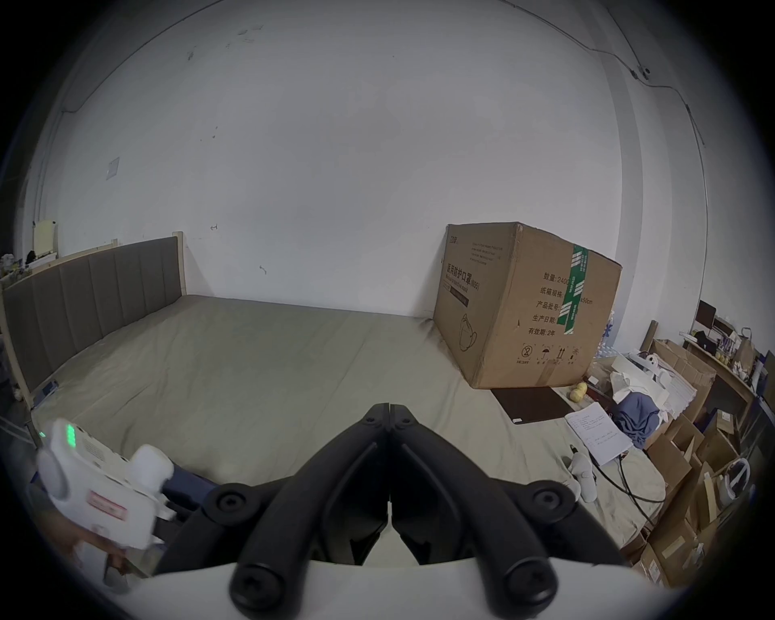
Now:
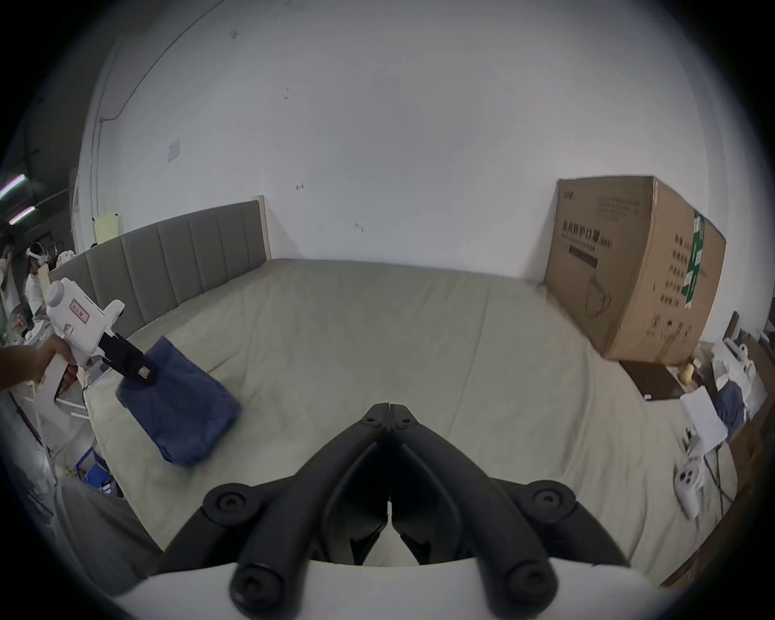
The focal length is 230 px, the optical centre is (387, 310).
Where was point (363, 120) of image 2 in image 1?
[274, 167]
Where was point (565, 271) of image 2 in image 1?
[447, 308]
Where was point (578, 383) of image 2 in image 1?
[433, 413]
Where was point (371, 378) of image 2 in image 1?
[247, 409]
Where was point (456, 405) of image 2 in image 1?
[309, 431]
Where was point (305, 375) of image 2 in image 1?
[199, 405]
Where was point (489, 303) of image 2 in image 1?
[367, 342]
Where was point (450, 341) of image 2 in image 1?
[318, 378]
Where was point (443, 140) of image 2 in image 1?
[342, 190]
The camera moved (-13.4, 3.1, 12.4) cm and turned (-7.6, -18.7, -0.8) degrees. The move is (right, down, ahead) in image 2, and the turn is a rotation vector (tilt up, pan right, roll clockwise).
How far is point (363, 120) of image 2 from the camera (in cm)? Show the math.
In image 1: (274, 167)
Lens distortion: too large to triangulate
Depth ≈ 82.3 cm
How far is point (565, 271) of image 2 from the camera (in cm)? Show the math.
In image 1: (447, 308)
Lens distortion: too large to triangulate
Depth ≈ 72.4 cm
